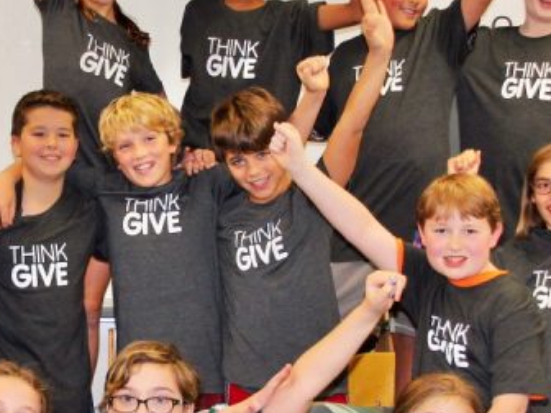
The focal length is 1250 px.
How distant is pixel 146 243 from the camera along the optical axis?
2933mm

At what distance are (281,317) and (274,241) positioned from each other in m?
0.17

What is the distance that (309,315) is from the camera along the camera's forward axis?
2882mm

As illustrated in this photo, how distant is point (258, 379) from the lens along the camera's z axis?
284 cm

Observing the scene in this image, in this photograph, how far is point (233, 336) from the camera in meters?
2.89

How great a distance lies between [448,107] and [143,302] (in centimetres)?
108

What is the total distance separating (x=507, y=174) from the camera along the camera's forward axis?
345 cm

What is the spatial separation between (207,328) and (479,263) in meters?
0.64

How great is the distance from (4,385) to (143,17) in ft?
7.57

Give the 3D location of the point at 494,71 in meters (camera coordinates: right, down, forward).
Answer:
(0.59, -0.37, 3.52)

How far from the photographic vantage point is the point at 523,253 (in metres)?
3.06

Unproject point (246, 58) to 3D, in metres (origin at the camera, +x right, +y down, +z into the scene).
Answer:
(-0.08, -0.42, 3.60)

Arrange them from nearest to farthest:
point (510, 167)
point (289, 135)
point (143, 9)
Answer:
point (289, 135), point (510, 167), point (143, 9)

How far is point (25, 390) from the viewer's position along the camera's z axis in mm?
2320

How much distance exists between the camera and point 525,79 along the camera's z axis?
3.48 metres

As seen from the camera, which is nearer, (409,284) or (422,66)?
(409,284)

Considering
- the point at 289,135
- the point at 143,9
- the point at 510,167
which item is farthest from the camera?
the point at 143,9

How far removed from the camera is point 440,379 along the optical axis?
7.84 feet

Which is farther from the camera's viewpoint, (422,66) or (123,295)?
(422,66)

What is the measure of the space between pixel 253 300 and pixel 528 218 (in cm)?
71

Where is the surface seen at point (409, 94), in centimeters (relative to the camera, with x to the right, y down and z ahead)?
(36, -30, 347)

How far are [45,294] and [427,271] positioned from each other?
0.89 meters

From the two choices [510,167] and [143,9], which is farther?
[143,9]
